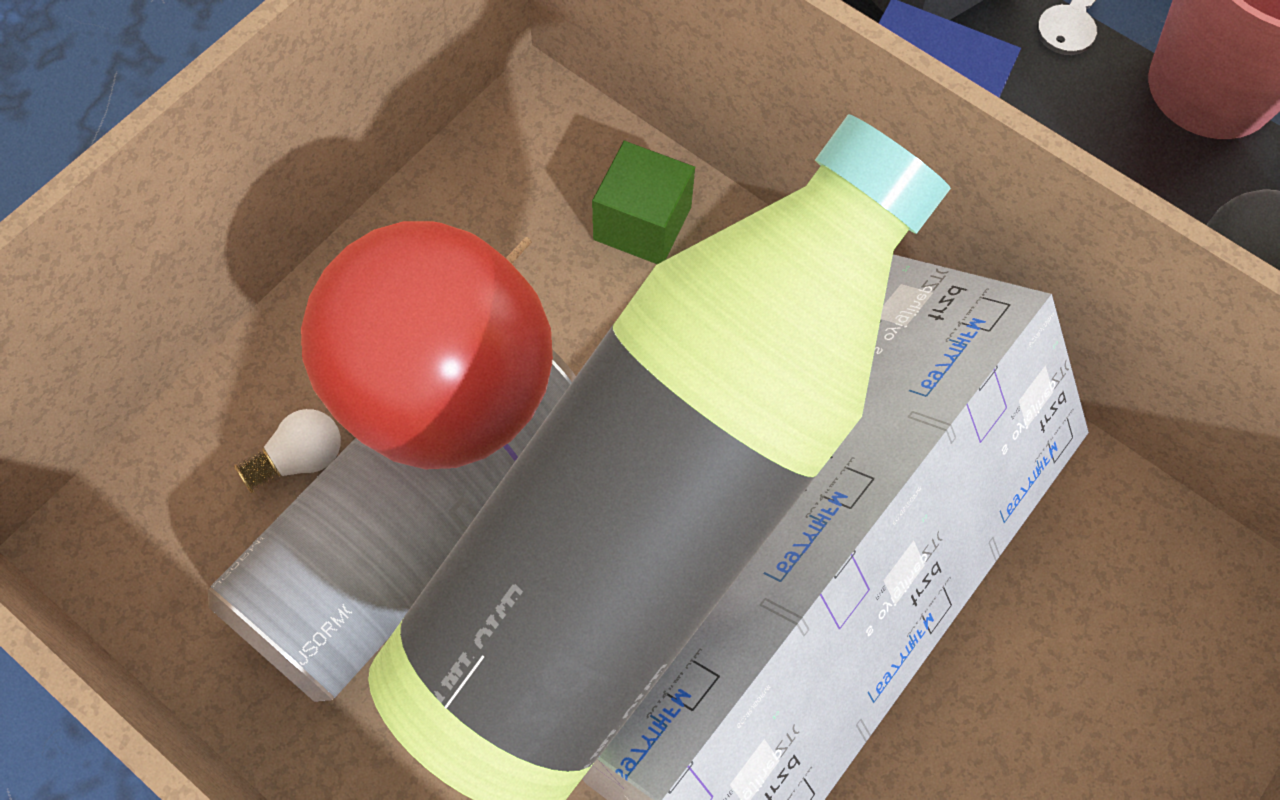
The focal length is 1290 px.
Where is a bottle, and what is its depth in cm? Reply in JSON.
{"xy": [652, 482], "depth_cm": 29.2}
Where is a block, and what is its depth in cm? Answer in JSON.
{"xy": [642, 202], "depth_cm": 47.7}
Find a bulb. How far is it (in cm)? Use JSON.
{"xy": [294, 448], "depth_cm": 44.5}
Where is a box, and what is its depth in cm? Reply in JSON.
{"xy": [865, 551], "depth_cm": 36.0}
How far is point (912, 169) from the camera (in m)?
0.292
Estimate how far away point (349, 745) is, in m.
0.424
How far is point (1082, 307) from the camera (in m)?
0.428
